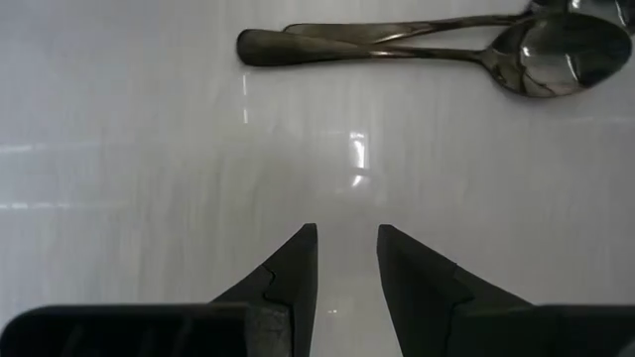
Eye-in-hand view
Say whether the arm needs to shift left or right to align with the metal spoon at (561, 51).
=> Right.
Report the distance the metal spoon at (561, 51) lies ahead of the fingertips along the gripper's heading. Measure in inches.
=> 2 inches.
